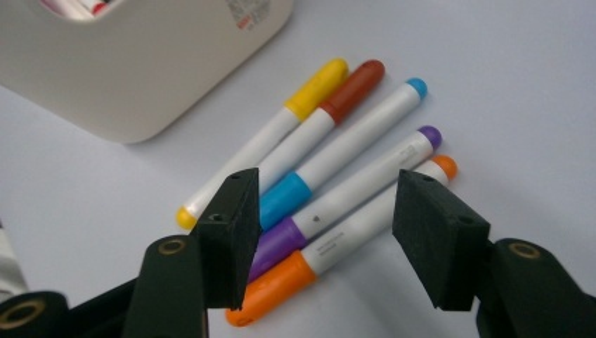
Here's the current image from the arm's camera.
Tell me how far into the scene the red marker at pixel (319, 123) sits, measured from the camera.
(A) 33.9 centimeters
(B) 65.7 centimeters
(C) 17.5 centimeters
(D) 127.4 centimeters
(C)
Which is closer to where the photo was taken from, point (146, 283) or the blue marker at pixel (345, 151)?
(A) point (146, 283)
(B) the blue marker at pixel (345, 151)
(A)
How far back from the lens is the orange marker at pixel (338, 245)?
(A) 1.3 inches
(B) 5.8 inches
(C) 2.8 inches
(B)
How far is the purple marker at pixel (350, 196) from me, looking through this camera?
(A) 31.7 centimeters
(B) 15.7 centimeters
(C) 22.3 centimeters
(B)
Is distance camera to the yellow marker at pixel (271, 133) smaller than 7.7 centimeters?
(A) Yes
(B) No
(B)
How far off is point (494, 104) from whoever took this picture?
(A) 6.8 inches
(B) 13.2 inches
(A)
